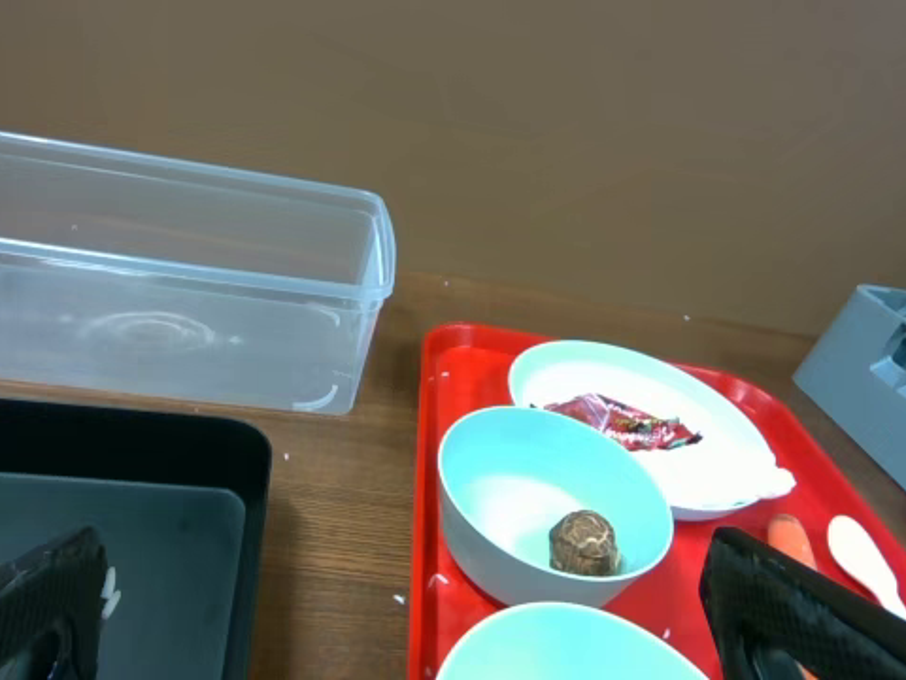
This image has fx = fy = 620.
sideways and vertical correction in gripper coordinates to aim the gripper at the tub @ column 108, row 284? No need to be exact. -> left by 16 cm; down by 4 cm
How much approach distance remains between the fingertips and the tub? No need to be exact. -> 23 cm
